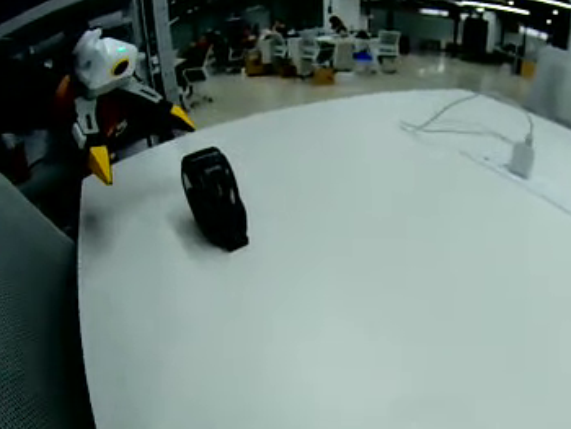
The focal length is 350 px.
Tell me whether the surface at [517, 23] is closer to the camera than the surface at [79, 263]. no
Please give distance of the surface at [216, 261] from the surface at [297, 420]. Give it in metres. Digits only. 0.176
Estimate how far from the lens the surface at [297, 420] is. Give it in metres. Digits only. 0.182
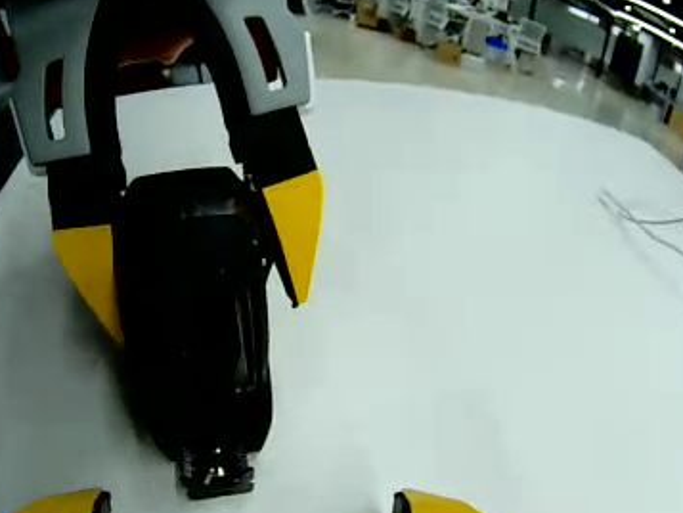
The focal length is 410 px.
Tell me whether the surface at [140, 469] is closer to the camera than the surface at [60, 46]. no
Please give distance of the surface at [274, 284] from the surface at [182, 487]. Give it in metres. Digits only. 0.112
Estimate how far from the lens the surface at [498, 184] is. Give it in metres. Digits only. 0.332
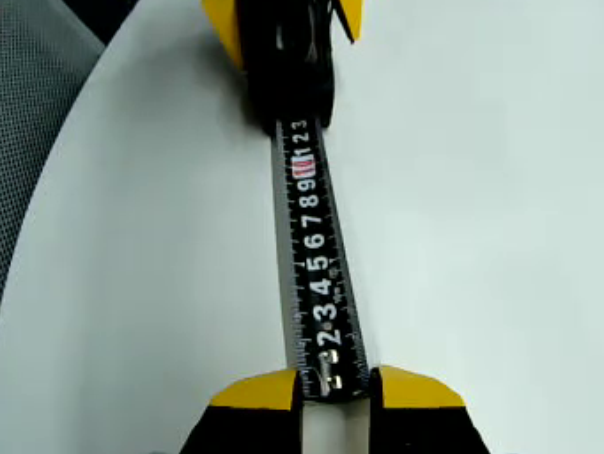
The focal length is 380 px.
Tell me whether the surface at [144, 123] is closer to the camera than the surface at [541, 268]. no
Please give distance of the surface at [541, 268] from the surface at [362, 313]. Give it in metres. Digits only. 0.083
Estimate how far from the lens the surface at [85, 146] is. Give it in metres. Digits only. 0.212
